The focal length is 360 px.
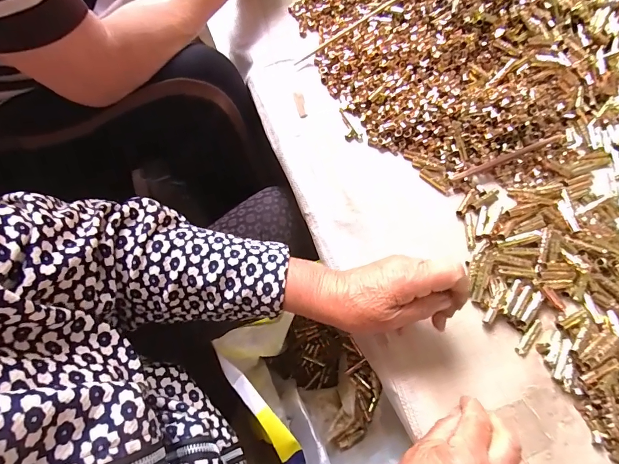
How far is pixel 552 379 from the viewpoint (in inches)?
13.73

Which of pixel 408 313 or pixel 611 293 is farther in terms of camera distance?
pixel 611 293

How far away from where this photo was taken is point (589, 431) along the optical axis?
33.5 centimetres

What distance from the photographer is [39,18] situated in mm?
350

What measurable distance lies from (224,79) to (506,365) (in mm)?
479

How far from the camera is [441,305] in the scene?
308 millimetres

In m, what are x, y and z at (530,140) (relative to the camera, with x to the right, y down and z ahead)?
(0.277, -0.115, 0.458)

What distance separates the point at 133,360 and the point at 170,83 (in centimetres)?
31.3

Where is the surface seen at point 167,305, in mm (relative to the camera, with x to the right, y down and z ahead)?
(-125, 65, 322)

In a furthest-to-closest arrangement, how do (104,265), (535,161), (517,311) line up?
(535,161), (517,311), (104,265)

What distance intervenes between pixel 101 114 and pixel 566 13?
669mm

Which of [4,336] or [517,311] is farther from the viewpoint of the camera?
[517,311]

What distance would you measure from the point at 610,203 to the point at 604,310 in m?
0.145

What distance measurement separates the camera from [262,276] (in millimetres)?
314

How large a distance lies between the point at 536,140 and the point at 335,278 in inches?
13.16

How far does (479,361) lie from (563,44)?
459 mm

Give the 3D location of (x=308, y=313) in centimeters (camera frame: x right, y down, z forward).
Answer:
(-0.1, 7.0, 31.3)

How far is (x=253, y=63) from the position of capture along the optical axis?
0.517 meters

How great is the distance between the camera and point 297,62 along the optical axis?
509mm

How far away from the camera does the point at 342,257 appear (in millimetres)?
390

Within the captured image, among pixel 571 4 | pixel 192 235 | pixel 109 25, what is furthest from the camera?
pixel 571 4

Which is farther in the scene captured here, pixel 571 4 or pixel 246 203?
pixel 571 4

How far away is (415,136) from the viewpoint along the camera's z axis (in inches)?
17.80
